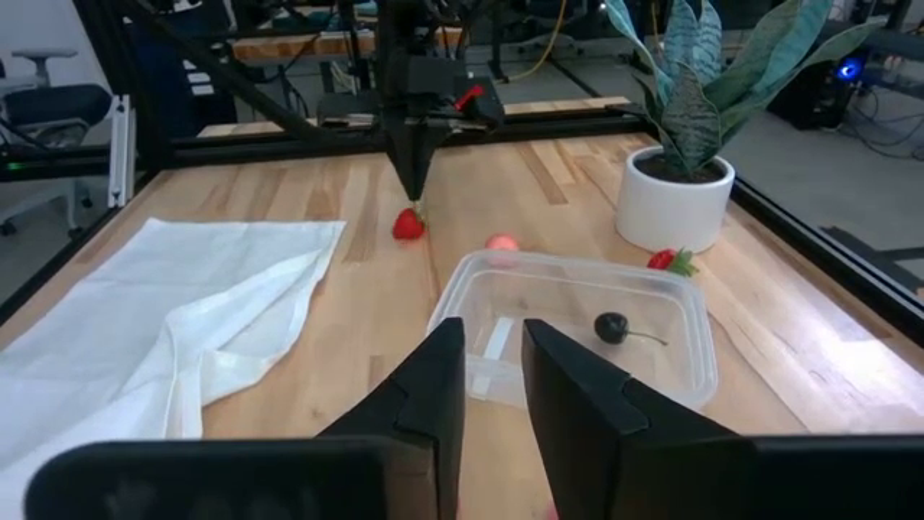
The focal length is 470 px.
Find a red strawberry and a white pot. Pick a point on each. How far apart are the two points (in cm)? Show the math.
Red strawberry: pixel (409, 228), depth ≈ 49.2 cm
White pot: pixel (669, 211), depth ≈ 43.3 cm
Gap in the image plane ≈ 24.6 cm
Depth gap = 49.2 − 43.3 = 5.9 cm
Total distance = √(gap in the image plane² + depth gap²) = √(24.6² + 5.9²) = 25.3 cm
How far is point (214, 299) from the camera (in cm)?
38.7
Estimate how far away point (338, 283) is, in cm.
43.6
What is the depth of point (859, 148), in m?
2.973
